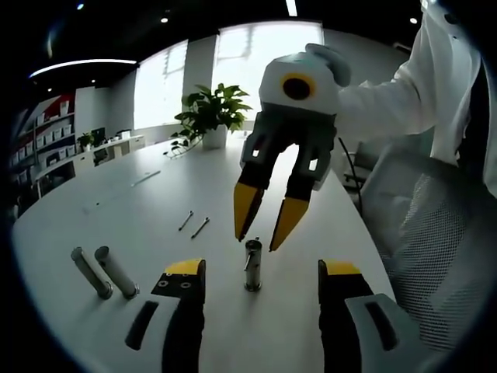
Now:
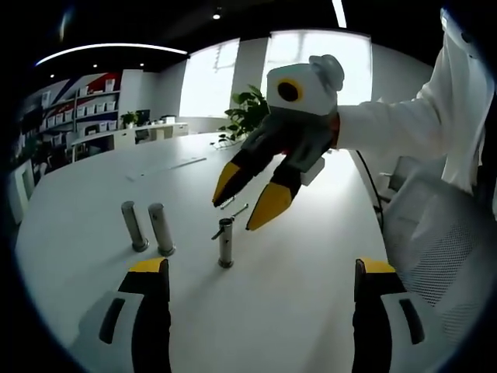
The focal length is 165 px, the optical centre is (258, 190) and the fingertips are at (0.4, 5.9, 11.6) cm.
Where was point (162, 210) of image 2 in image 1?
[109, 253]
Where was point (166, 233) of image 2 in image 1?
[123, 276]
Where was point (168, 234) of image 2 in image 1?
[125, 277]
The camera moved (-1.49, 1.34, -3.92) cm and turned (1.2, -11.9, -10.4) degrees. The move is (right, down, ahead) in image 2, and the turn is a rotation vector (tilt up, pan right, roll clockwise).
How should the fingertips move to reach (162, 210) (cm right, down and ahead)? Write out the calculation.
Same point in image 1: (109, 253)
Lens distortion: too large to triangulate
Depth by eye ≈ 15.8 cm
Right of the camera ≈ -10.6 cm
Down from the camera ≈ 2.3 cm
From the fingertips = (right, down, depth) − fingertips = (-10.6, 2.3, 15.8) − (0.4, 5.9, 11.6) = (-11.0, -3.6, 4.2) cm
If I closed now, would that point be between the fingertips? no
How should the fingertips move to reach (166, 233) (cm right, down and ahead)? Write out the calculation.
Same point in image 1: (123, 276)
Lens distortion: too large to triangulate
Depth by eye ≈ 16.7 cm
Right of the camera ≈ -10.8 cm
Down from the camera ≈ 5.1 cm
From the fingertips = (right, down, depth) − fingertips = (-10.8, 5.1, 16.7) − (0.4, 5.9, 11.6) = (-11.2, -0.8, 5.1) cm
If I closed now, would that point be between the fingertips? no
